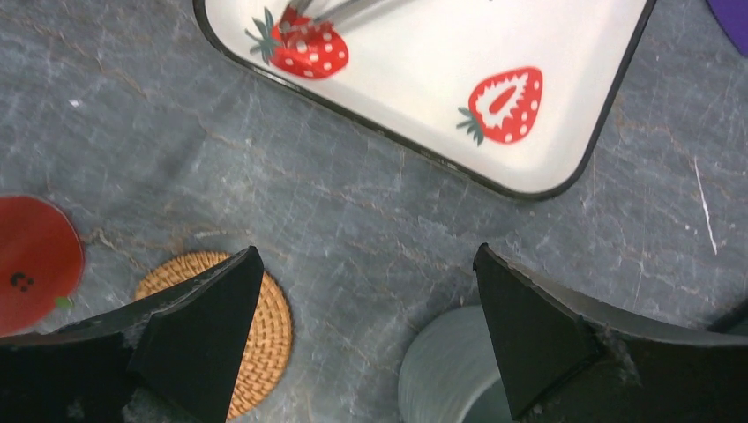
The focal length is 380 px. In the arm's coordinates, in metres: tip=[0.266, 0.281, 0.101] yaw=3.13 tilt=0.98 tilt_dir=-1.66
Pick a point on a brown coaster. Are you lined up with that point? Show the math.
Brown coaster: pixel (271, 334)
Going straight down, the gripper lands at: (353, 252)
Gap right in the picture: about -0.049 m
Gap up in the picture: about -0.048 m
Picture right, in the arm's axes = (cos(yaw), sin(yaw)) = (cos(3.13), sin(3.13)) = (-1.000, 0.012)
Picture up, in the arm's axes = (-sin(yaw), cos(yaw)) = (-0.012, -1.000)
Move = gap right * picture right + gap up * picture up = -0.049 * (-1.000, 0.012) + (-0.048) * (-0.012, -1.000) = (0.050, 0.047) m
Target = tip + move = (0.266, 0.281) + (0.050, 0.047) = (0.316, 0.328) m
Distance to move = sqrt(0.050^2 + 0.047^2) = 0.069 m
Lined up (within 0.02 m)? 0.069 >= 0.02, so no
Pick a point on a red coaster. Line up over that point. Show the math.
Red coaster: pixel (40, 242)
Going straight down, the gripper lands at: (353, 252)
Gap right in the picture: about -0.185 m
Gap up in the picture: about 0.007 m
Picture right, in the arm's axes = (cos(yaw), sin(yaw)) = (cos(3.13), sin(3.13)) = (-1.000, 0.012)
Picture up, in the arm's axes = (-sin(yaw), cos(yaw)) = (-0.012, -1.000)
Move = gap right * picture right + gap up * picture up = -0.185 * (-1.000, 0.012) + 0.007 * (-0.012, -1.000) = (0.185, -0.009) m
Target = tip + move = (0.266, 0.281) + (0.185, -0.009) = (0.451, 0.272) m
Distance to move = sqrt(0.185^2 + (-0.009)^2) = 0.185 m
Lined up already (within 0.02 m)? 0.185 >= 0.02, so no
